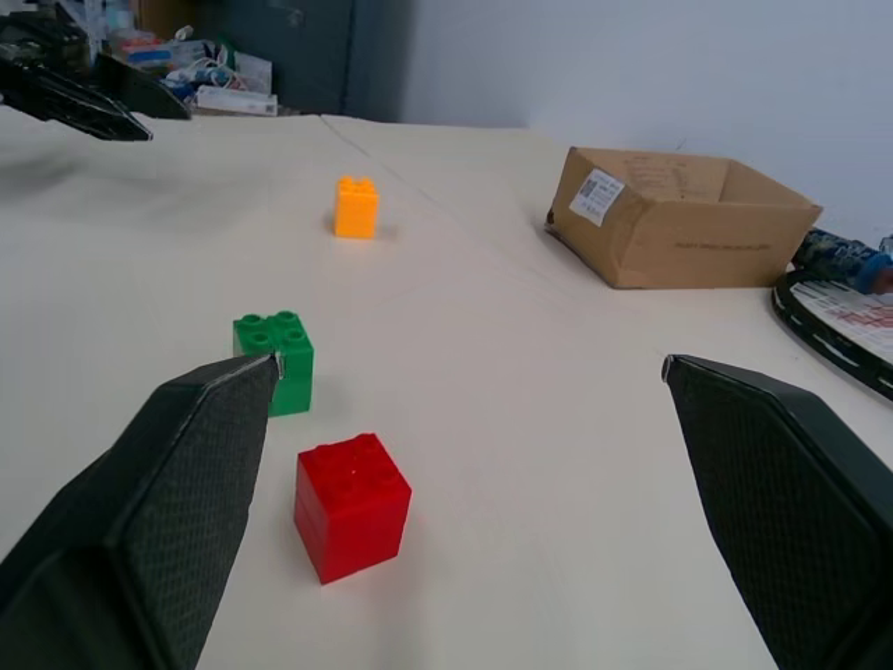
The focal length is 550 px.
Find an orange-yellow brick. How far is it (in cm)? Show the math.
Position in the image: (357, 196)
Edge pixels: (356, 182), (356, 236)
Span in pixels = 236 - 182 = 54 px
True span ≈ 4.3 cm
Depth = focal length * true span / span in pixels = 550 * 4.3 / 54 = 43.8 cm
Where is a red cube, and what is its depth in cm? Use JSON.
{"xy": [352, 499], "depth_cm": 18.6}
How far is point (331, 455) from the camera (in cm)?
19.8
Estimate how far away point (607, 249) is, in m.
0.46
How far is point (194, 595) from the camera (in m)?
0.07
